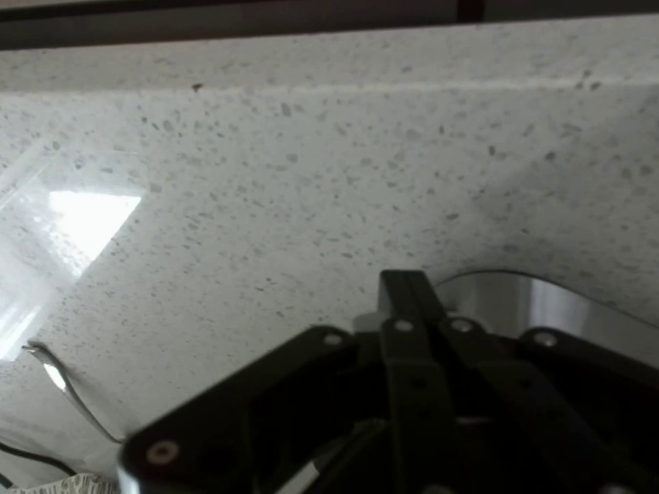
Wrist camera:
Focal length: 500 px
Which has more distance from the camera: the spot at pixel column 207, row 430 or the spot at pixel column 406, row 131? Reply in plain English.

Given the spot at pixel column 406, row 131 and the spot at pixel column 207, row 430, the farther one from the lens is the spot at pixel column 406, row 131.

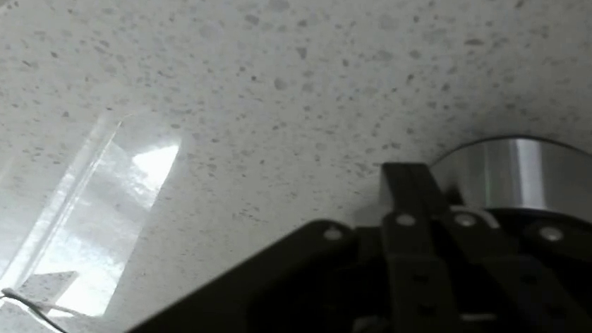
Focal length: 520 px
Which has more distance from the camera: the spot at pixel column 91, row 109 or the spot at pixel column 68, row 173? Reply in plain English.

Given the spot at pixel column 68, row 173 and the spot at pixel column 91, row 109, the farther one from the lens is the spot at pixel column 68, row 173.

